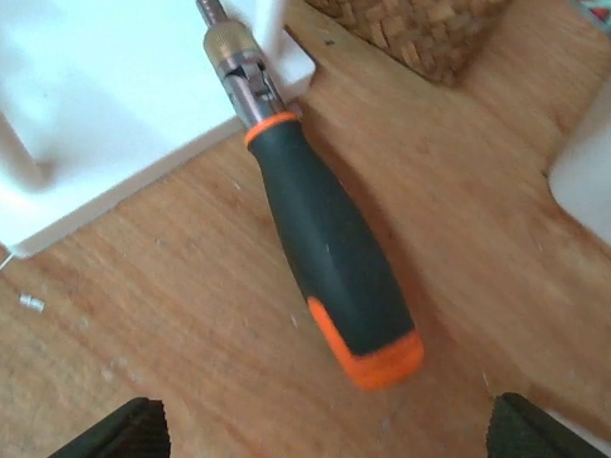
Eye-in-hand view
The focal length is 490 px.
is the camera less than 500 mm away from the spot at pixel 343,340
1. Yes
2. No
1. Yes

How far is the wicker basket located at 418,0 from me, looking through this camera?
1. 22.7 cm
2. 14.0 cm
1. 22.7 cm

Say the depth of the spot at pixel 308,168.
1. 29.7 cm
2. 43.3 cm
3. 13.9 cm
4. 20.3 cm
4. 20.3 cm

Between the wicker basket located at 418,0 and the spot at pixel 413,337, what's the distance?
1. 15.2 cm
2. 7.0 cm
1. 15.2 cm

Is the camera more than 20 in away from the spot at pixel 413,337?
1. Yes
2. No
2. No

